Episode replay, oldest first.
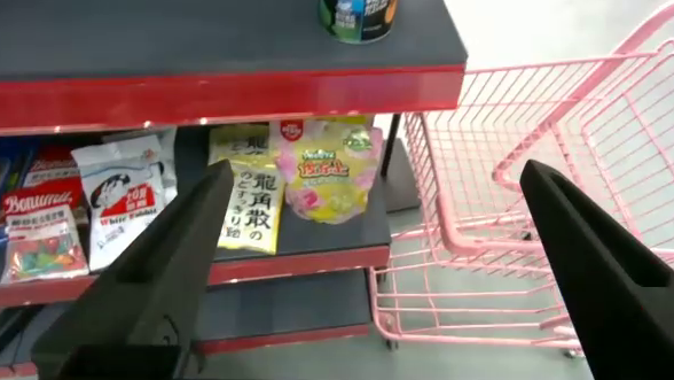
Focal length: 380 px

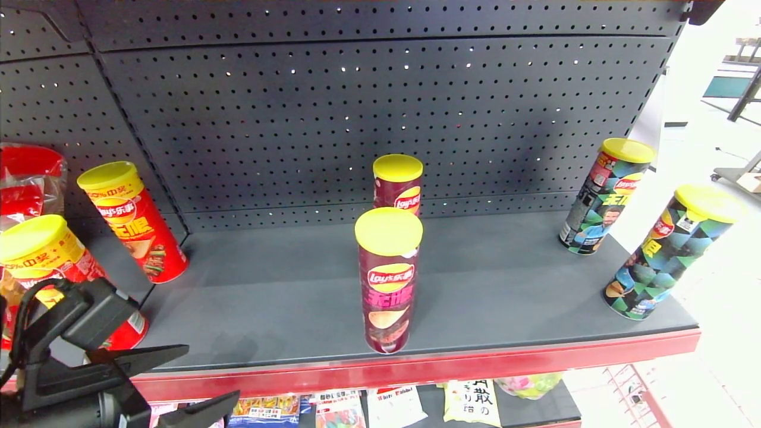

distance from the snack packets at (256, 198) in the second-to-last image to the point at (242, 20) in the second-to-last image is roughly 401 millimetres
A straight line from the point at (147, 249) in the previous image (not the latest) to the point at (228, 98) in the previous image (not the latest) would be 238 millimetres long.
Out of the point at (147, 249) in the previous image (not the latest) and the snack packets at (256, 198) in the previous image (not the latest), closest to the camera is the point at (147, 249) in the previous image (not the latest).
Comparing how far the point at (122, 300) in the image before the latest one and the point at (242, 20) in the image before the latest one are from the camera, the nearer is the point at (122, 300) in the image before the latest one.
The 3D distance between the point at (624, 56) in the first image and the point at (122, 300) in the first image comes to 800 millimetres.
